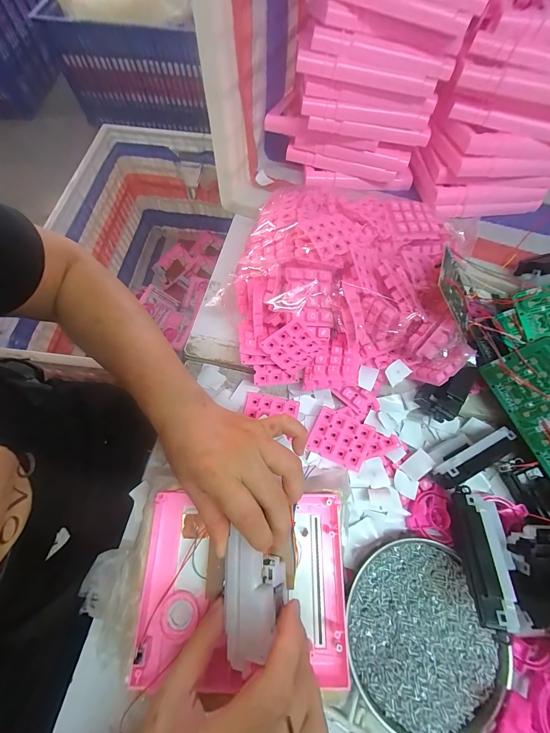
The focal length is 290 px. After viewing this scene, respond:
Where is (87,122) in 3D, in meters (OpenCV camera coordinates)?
(-1.038, -1.352, 1.620)

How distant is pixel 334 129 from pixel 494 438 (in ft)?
1.38

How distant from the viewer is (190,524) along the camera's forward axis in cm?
26.3

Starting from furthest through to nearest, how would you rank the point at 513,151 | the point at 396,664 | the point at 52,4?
the point at 52,4, the point at 513,151, the point at 396,664

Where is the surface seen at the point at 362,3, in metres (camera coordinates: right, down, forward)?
(0.092, -0.381, 0.306)

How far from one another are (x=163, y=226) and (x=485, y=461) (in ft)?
4.55

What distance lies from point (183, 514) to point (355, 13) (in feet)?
1.77

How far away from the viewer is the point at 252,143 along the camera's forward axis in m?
0.40

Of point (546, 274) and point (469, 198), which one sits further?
point (469, 198)

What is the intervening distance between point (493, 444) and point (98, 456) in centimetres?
44.6

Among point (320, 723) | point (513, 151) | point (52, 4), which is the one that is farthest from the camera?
point (52, 4)

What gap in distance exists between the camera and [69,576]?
1.044 ft

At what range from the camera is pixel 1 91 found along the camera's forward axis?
1.46 meters

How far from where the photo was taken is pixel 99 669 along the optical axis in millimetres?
245

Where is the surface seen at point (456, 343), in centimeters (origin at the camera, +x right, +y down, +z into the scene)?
(18.0, -2.2, 29.0)

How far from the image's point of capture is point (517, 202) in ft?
1.38

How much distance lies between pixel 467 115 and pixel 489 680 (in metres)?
0.59

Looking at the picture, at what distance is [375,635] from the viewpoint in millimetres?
254

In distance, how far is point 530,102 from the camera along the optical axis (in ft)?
1.13

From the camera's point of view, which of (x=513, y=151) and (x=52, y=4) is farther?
(x=52, y=4)

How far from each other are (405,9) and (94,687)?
0.70m

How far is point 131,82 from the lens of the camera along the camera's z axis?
1405 millimetres

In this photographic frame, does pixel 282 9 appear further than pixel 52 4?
No
